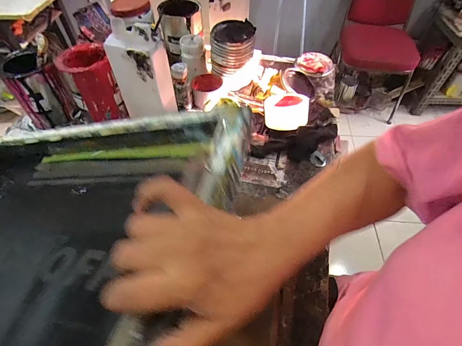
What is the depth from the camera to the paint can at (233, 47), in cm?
66.8
